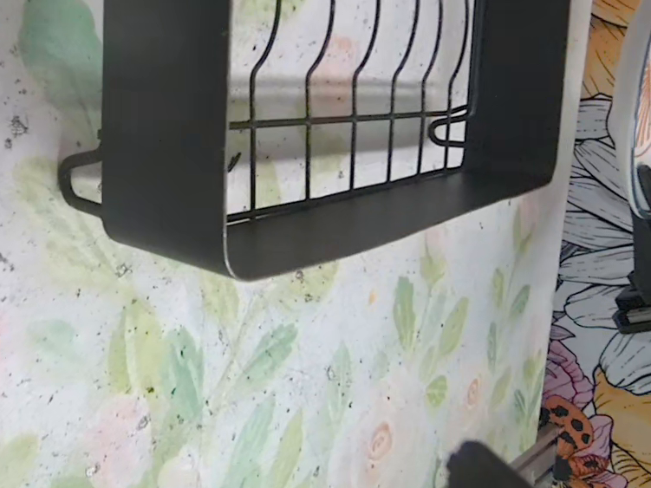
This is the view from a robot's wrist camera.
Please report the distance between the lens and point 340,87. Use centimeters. About 30cm.
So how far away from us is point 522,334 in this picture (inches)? About 25in.
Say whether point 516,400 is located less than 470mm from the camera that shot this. No.
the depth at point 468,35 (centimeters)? About 39cm.
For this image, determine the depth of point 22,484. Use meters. About 0.19m.
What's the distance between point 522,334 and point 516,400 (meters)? About 0.06m.
